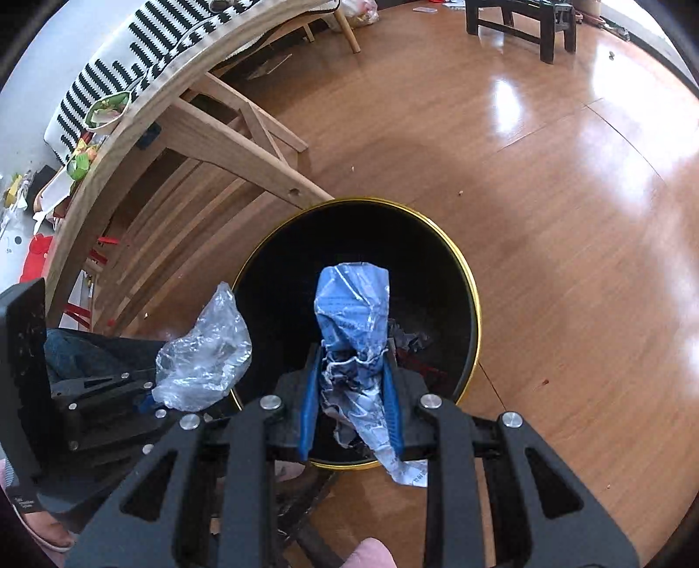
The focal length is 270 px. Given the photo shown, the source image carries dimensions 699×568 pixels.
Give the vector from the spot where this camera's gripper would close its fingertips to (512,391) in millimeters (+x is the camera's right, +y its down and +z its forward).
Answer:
(265, 134, 231)

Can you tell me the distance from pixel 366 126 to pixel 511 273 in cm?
53.7

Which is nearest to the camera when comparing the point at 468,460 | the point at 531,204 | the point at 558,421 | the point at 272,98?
the point at 468,460

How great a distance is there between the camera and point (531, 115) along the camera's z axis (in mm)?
492

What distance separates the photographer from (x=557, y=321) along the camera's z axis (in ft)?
1.186

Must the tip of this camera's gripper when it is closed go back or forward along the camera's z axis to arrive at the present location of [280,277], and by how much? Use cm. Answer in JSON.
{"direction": "forward", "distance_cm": 17.5}

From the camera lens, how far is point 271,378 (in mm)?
293

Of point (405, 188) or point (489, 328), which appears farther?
point (405, 188)

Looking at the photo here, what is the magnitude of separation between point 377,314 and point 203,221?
1.356 feet

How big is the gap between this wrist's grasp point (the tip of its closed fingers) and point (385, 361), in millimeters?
28

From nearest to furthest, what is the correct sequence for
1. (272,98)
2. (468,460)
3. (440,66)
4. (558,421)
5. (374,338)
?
(468,460), (374,338), (558,421), (440,66), (272,98)

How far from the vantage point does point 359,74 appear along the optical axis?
2.527 ft

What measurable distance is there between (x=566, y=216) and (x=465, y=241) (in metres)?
0.241

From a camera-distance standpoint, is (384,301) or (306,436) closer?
(306,436)

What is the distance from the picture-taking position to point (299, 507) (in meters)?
0.261

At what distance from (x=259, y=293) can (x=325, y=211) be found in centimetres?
12.0

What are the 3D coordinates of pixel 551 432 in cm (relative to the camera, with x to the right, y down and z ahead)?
(33.4, 24.0, 30.2)

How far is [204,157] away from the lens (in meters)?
0.249

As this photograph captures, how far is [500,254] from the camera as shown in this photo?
434mm

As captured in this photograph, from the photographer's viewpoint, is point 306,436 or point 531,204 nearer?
point 306,436

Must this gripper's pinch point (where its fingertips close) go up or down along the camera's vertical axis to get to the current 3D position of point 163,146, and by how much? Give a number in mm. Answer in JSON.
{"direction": "up", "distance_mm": 189}

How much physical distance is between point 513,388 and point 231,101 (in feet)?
2.608

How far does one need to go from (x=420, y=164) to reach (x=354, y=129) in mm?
243

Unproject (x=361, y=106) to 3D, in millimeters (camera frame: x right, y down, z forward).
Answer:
(34, -555, 689)

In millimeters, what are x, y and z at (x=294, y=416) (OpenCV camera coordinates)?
(-17, 39, 74)

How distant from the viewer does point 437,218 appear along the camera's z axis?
1.631ft

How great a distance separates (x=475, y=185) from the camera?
490 mm
